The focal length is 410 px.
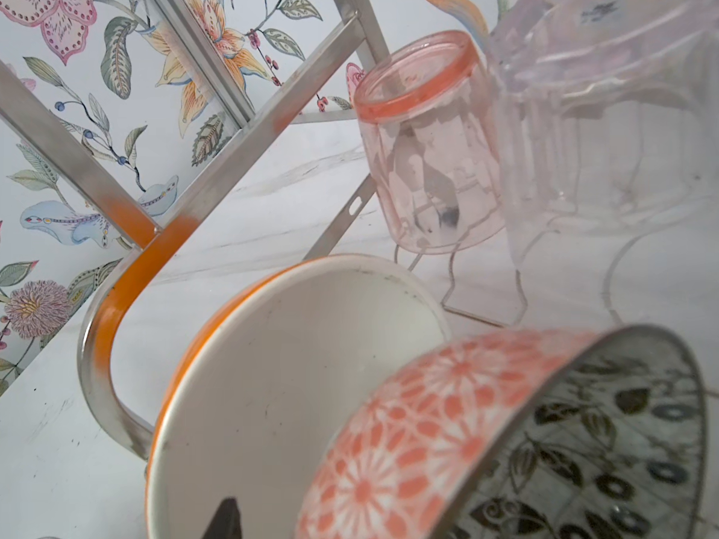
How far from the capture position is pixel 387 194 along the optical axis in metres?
0.221

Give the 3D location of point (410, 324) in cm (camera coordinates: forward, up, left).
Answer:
(14.7, -1.8, -1.6)

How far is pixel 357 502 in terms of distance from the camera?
0.061 metres

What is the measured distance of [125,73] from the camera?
575 millimetres

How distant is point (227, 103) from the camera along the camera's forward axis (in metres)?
0.682

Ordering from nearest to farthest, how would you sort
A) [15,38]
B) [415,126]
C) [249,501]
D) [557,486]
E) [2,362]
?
1. [249,501]
2. [557,486]
3. [415,126]
4. [15,38]
5. [2,362]

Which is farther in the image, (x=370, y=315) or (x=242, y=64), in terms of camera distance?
(x=242, y=64)

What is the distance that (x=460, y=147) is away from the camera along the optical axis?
0.632 ft

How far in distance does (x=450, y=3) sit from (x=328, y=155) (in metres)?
0.171

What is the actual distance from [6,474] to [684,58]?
0.570 metres

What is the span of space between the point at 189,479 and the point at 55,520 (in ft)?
1.069

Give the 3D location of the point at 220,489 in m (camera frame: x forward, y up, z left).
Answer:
(0.104, -0.057, 0.038)

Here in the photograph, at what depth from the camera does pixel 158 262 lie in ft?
0.541

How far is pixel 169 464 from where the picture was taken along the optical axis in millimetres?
90

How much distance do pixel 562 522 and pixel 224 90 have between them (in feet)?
2.319

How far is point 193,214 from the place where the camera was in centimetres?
17.3

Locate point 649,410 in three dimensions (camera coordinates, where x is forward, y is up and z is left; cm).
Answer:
(11.3, -3.3, -6.9)

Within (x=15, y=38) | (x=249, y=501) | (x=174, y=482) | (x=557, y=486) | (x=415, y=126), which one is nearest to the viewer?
(x=174, y=482)

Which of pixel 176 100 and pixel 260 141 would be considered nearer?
pixel 260 141

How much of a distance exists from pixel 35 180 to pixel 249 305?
2.032 feet

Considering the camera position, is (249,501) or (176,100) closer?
(249,501)

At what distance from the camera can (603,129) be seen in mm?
140
